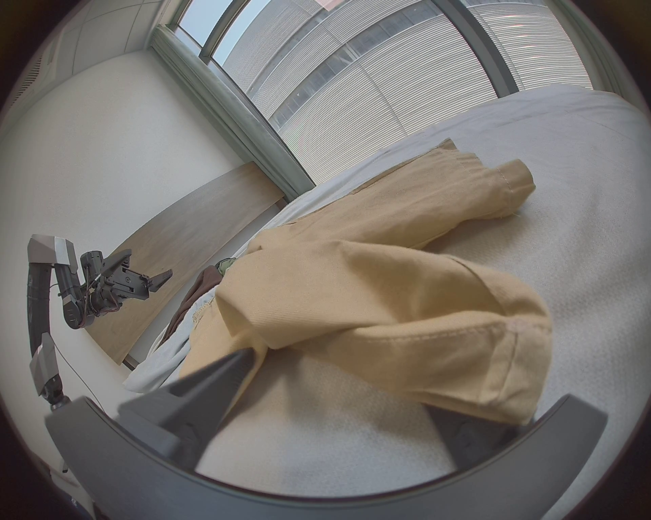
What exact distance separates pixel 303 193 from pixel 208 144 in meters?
0.861

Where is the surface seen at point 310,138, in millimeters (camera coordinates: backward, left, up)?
(-1085, 103, 856)

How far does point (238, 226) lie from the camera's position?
1.033 m

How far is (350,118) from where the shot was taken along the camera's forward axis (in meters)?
0.903

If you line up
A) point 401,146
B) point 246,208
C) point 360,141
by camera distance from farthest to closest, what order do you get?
1. point 246,208
2. point 360,141
3. point 401,146

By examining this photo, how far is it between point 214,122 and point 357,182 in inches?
58.38

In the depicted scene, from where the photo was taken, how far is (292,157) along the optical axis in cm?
119.3

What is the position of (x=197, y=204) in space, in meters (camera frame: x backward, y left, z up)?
(-0.880, 0.760, 0.332)

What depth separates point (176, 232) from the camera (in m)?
0.771

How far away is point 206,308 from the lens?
1.023 ft

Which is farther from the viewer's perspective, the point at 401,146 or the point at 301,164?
the point at 301,164

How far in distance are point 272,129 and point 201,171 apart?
0.611 meters

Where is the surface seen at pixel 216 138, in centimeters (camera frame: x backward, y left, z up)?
(-109.4, 87.3, 97.6)

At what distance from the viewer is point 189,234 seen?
818mm

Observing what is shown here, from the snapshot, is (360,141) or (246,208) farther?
(246,208)

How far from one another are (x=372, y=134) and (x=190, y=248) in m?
1.240

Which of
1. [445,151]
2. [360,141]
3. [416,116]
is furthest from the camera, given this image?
[360,141]

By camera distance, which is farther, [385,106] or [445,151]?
[385,106]

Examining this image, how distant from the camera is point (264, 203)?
1210 mm

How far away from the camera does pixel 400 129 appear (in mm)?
824

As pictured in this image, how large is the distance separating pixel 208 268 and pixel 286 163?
975mm

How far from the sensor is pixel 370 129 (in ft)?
2.946

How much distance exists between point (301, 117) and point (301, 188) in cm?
51.0
